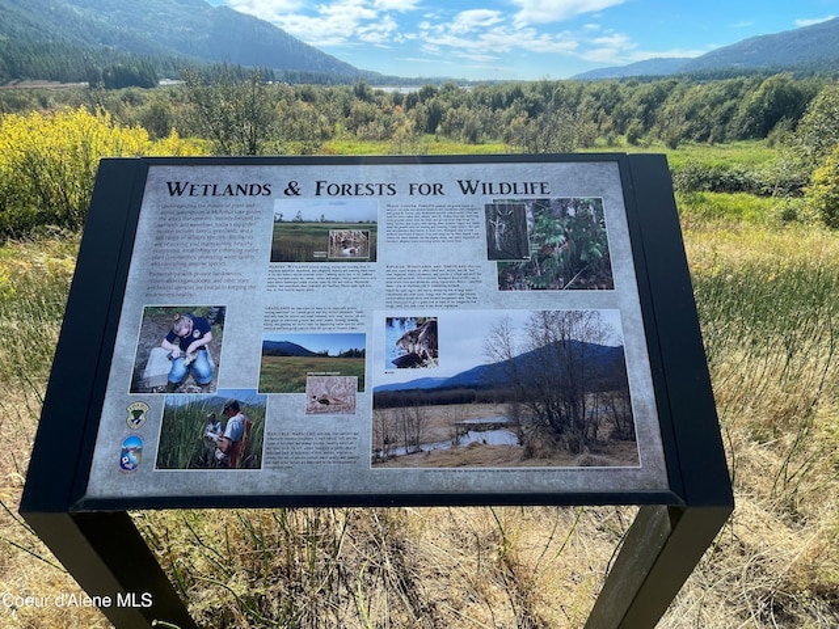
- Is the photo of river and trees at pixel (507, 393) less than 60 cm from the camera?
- No.
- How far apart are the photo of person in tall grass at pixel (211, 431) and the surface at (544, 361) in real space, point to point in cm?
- 55.3 cm.
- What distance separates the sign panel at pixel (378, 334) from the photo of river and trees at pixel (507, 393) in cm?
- 23.8 cm.
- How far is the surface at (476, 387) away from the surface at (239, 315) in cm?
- 42.2 cm.
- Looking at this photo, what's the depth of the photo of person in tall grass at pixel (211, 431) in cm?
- 93.7 cm.
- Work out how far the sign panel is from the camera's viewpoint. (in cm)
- 99.4 cm.
